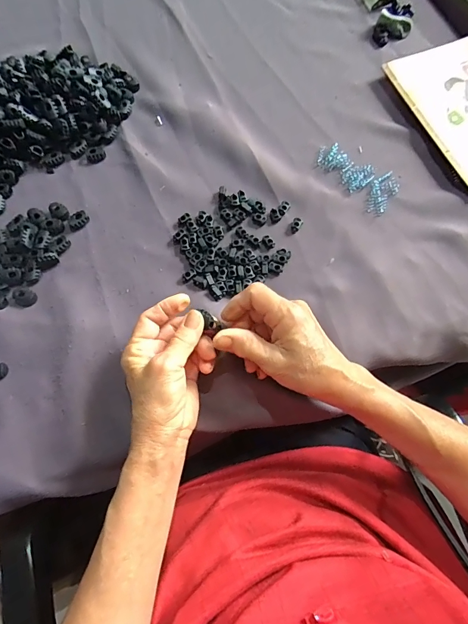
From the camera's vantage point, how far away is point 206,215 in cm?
39.4

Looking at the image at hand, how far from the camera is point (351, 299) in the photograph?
0.354 m

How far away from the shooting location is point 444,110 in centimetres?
42.7

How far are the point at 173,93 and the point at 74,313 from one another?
1.008 ft

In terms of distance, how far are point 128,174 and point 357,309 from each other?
29.6cm

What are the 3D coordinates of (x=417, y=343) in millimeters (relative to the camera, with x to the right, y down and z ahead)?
(178, 30, 349)

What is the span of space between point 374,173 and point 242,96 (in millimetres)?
194

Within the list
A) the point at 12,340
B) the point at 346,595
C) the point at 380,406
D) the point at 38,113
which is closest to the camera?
the point at 346,595

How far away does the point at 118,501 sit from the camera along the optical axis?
0.856 feet

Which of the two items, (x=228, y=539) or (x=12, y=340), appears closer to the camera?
(x=228, y=539)

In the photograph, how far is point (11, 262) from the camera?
1.234 ft

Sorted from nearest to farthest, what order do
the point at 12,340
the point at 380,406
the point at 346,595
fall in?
the point at 346,595 → the point at 380,406 → the point at 12,340

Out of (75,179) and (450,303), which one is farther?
(75,179)

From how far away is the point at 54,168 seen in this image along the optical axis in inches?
16.78

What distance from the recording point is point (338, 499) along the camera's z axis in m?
0.311

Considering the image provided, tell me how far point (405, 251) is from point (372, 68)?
26.8cm

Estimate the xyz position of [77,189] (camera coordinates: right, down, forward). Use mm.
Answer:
(-179, -141, 412)

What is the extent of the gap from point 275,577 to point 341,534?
0.216 feet

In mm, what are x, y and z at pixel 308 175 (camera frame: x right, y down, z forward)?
(86, -157, 413)

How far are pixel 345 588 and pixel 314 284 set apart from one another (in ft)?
0.808

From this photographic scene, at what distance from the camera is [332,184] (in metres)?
0.410

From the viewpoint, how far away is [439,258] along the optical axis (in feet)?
1.214

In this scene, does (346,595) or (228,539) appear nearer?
(346,595)
